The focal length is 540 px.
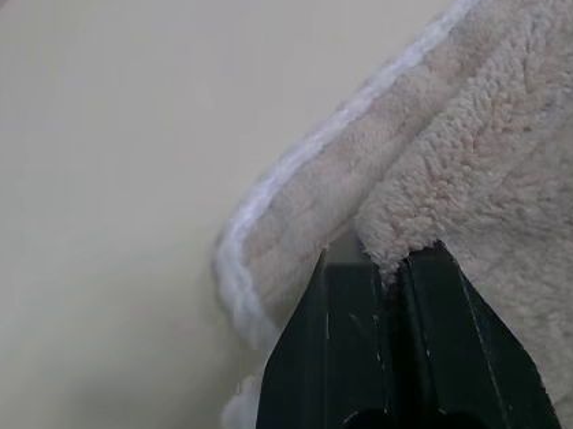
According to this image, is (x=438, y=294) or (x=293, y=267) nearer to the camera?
(x=438, y=294)

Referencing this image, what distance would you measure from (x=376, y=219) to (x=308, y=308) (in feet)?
0.061

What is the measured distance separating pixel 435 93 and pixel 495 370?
6.9 centimetres

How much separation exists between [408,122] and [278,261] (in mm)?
41

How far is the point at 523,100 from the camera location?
92 mm

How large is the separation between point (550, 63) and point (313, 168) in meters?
0.055

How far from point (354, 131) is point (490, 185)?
42mm

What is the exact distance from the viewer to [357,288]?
0.072m

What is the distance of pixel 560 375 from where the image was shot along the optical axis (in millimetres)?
85

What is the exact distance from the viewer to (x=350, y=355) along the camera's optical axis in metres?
0.064

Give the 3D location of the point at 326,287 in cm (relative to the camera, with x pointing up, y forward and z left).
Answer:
(-1.0, 7.3, -0.5)

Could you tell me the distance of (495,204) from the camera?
9.1 centimetres

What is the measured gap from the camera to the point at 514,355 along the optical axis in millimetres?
64

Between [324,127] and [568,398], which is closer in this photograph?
[568,398]

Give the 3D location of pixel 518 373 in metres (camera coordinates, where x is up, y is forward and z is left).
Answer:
(-0.019, 0.062, -0.027)

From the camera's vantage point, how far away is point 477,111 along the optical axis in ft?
0.308

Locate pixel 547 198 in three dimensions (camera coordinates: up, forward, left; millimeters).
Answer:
(3, 91, -45)

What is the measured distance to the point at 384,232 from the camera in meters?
0.080

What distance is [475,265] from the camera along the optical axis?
92mm

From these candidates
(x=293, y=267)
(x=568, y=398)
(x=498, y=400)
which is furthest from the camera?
(x=293, y=267)

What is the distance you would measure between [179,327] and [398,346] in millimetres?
76

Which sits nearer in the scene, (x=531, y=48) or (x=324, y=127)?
(x=531, y=48)

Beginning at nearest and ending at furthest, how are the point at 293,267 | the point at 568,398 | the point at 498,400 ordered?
the point at 498,400, the point at 568,398, the point at 293,267
